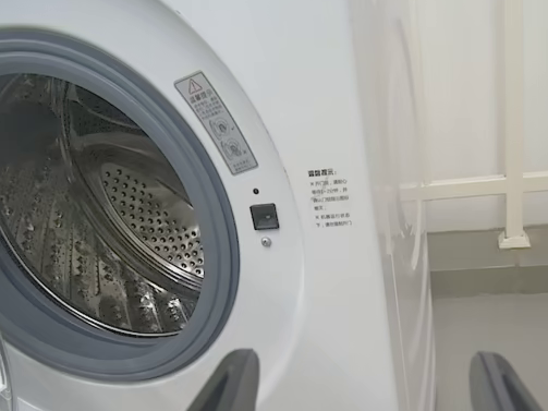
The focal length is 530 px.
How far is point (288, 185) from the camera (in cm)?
41.0
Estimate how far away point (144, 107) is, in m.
0.403
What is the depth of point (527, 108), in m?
1.126
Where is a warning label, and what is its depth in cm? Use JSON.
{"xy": [196, 91], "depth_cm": 39.3}
